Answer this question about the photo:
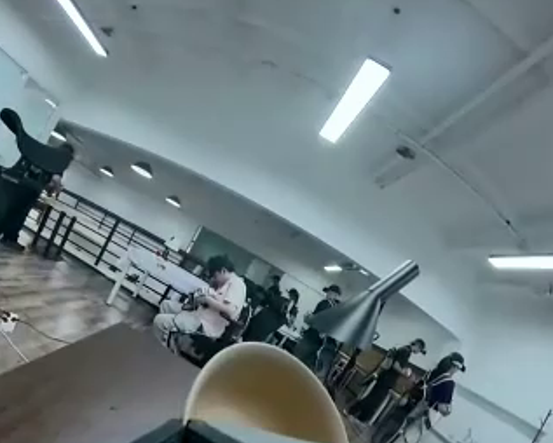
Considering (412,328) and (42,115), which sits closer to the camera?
(42,115)

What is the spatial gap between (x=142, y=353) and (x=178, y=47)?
4.282 metres

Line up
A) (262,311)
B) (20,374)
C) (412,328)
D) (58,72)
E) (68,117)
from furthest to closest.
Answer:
(412,328) > (68,117) > (58,72) > (262,311) > (20,374)

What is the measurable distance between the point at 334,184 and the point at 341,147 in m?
0.552

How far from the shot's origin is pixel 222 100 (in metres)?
3.916

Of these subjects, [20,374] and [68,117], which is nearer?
[20,374]

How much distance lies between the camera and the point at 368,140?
366.0 centimetres

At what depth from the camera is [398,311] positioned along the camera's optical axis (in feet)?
16.206

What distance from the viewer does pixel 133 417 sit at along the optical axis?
0.920 feet

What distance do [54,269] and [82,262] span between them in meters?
1.017

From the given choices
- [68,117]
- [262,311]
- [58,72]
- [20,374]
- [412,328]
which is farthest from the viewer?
[412,328]

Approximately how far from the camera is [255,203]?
3.880 m

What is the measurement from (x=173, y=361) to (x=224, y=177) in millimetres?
3461

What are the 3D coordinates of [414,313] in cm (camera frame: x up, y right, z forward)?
(-155.9, 267.7, 486.7)

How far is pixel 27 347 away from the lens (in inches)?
37.04

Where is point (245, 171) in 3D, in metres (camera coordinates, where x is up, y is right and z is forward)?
(0.718, -0.426, 3.883)

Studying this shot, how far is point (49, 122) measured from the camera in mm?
3350

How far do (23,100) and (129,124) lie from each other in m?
1.691

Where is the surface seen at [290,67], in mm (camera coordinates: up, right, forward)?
(1827, 247, 3178)

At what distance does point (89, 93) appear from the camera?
146.82 inches

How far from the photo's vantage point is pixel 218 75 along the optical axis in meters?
3.832

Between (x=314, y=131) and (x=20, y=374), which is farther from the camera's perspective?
(x=314, y=131)

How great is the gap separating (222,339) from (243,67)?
3413 millimetres
